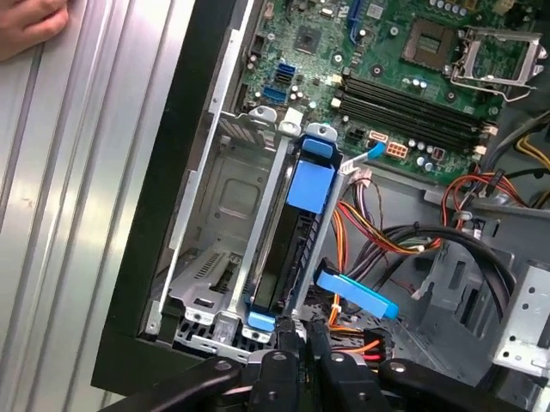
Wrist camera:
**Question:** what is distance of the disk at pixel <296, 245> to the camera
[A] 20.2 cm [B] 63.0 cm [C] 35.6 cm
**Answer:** [A]

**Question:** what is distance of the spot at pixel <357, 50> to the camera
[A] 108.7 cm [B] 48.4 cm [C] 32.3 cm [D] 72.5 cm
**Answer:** [C]

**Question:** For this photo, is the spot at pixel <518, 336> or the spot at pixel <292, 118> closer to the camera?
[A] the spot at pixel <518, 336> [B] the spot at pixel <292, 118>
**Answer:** [A]

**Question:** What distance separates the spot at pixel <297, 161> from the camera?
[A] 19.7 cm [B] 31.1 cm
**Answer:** [A]

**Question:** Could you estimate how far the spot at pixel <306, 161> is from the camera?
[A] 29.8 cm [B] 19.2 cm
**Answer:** [B]

